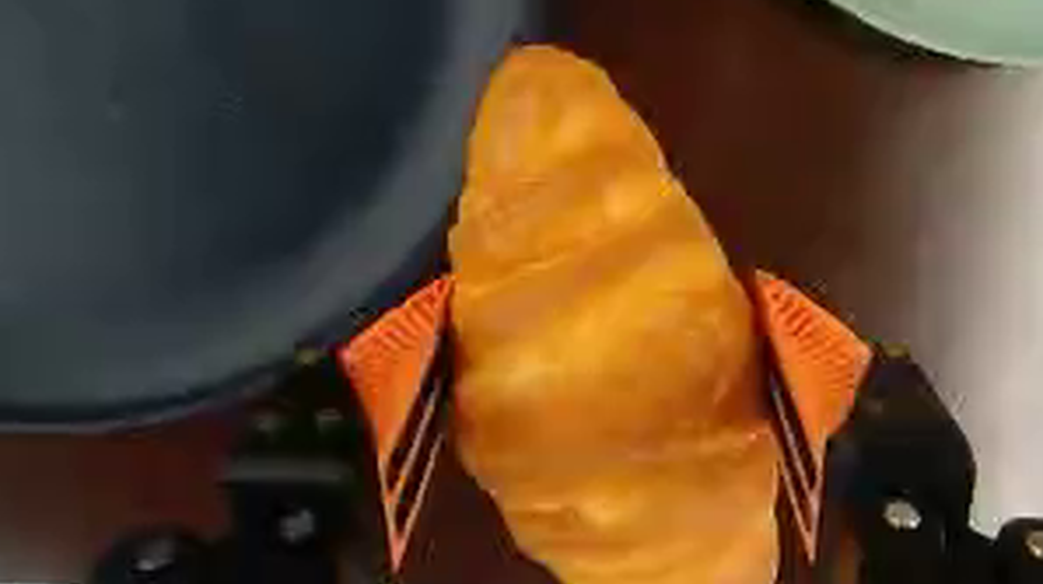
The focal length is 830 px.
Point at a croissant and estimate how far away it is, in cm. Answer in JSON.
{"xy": [617, 445], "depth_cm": 15.4}
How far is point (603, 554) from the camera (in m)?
0.161
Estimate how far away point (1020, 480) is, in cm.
30.3
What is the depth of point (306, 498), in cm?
12.0
